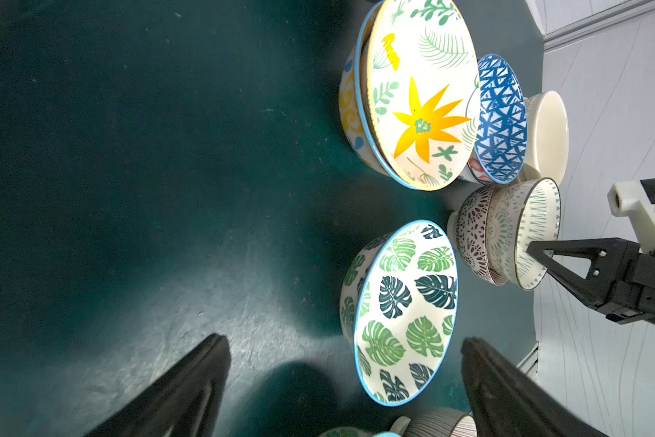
Q1. Move the end effector until it points at the yellow floral near [425, 122] — how far in each direction, sideways and vertical, in inches?
A1. Right 2.6 inches, up 2.3 inches.

Q2. How much approach distance remains between the fingertips and the yellow floral near [425, 122], in inches?
A2. 6.1 inches.

